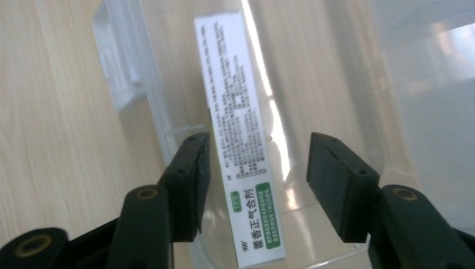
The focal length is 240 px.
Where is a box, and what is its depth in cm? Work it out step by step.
Pixel: (241, 139)
Endpoints: (217, 143), (263, 134)
Apparent size = sqrt((263 - 217)**2 + (143 - 134)**2) = 47 px
Physical size ~ 2.6 cm
Depth = focal length * physical size / apparent size = 240 * 2.6 / 47 = 13.3 cm
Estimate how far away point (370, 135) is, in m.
0.238
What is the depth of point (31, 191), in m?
0.216
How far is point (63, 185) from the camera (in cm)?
21.8
